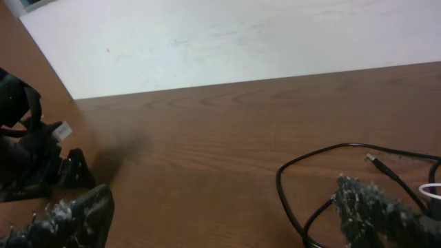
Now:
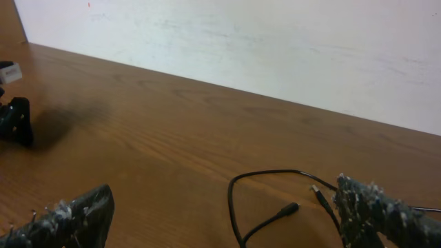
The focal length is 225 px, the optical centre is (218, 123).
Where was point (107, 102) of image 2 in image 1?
[146, 130]
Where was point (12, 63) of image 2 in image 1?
[61, 122]
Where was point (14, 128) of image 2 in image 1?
[77, 176]
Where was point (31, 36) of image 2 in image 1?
[74, 94]
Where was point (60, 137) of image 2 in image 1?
[115, 173]
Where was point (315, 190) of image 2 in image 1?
[372, 159]
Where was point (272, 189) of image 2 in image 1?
[323, 170]
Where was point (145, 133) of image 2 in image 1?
[185, 148]
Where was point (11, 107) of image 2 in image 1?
[69, 159]
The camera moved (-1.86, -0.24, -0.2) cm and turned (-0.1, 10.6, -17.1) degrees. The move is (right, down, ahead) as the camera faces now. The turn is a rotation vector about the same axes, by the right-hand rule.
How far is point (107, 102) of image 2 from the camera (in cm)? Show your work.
Same point in image 1: (146, 130)
Lens distortion: small
Without the rotation = (146, 130) rotated by (0.1, -10.6, 17.1) degrees = (99, 100)
Parallax in x = 99 − 107 = -8 px, too small to triangulate
Estimated depth ≈ 51.0 cm
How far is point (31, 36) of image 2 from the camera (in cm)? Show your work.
Same point in image 1: (74, 94)
Lens distortion: small
Without the rotation = (74, 94) rotated by (0.1, -10.6, 17.1) degrees = (26, 35)
Parallax in x = 26 − 31 = -5 px, too small to triangulate
Estimated depth ≈ 85.8 cm
